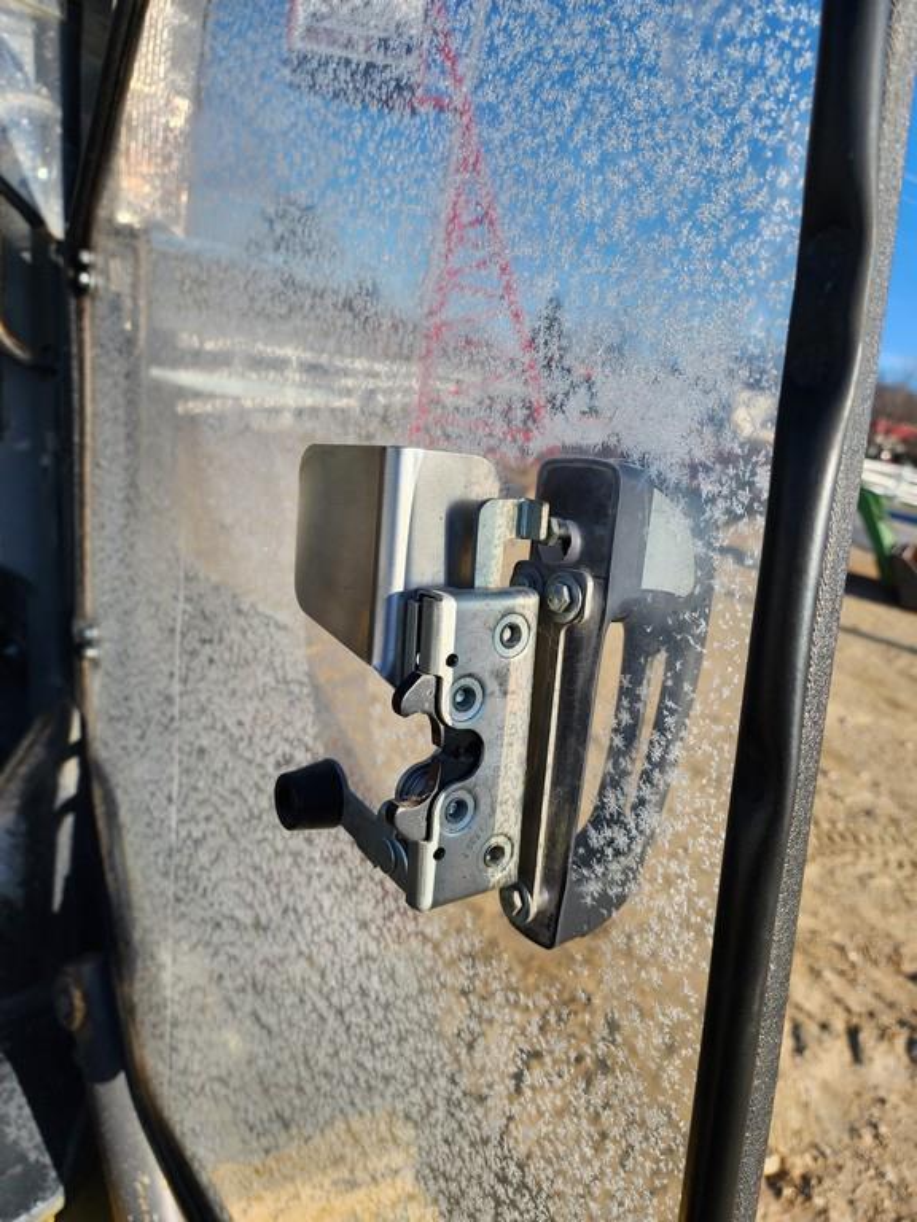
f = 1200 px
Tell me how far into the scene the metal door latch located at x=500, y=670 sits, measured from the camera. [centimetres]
42.0 centimetres

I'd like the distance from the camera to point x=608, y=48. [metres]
0.419 metres

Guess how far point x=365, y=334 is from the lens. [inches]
21.3 inches

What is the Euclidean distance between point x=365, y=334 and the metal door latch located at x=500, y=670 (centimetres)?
19.7 centimetres

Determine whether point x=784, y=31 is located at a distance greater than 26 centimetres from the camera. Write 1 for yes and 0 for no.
1

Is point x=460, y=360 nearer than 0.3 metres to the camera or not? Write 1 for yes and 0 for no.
0

